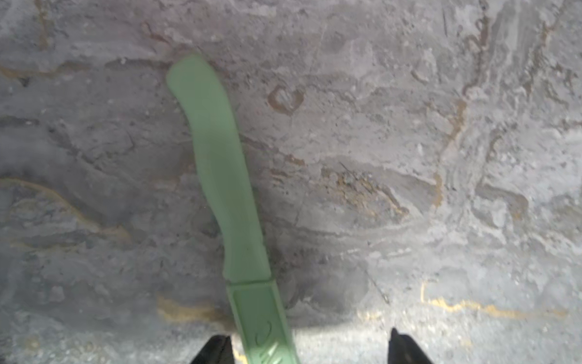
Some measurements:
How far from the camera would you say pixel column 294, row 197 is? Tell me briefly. Relative to the camera, pixel column 294, row 197 sits at a depth of 13.8 centimeters.
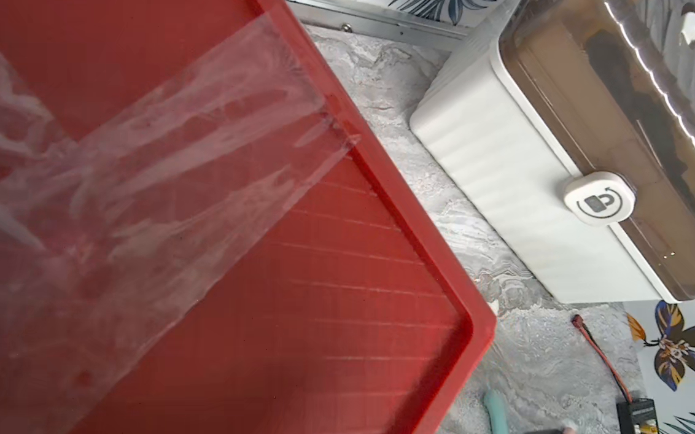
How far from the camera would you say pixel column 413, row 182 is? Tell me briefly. Relative to the camera, pixel column 413, row 182 sits at a depth of 45.6 centimeters.
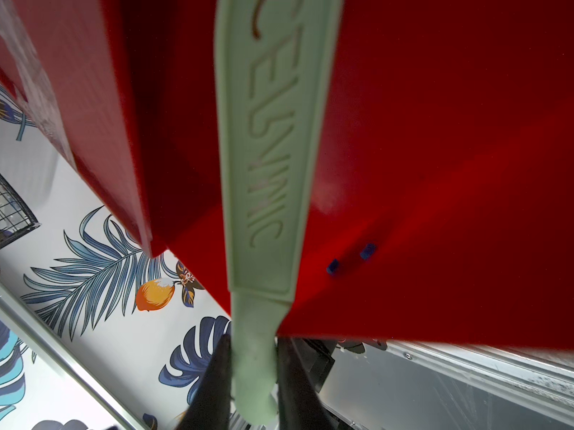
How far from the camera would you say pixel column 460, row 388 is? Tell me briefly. Relative to the camera, pixel column 460, row 388 sits at a depth of 38.2 centimeters.
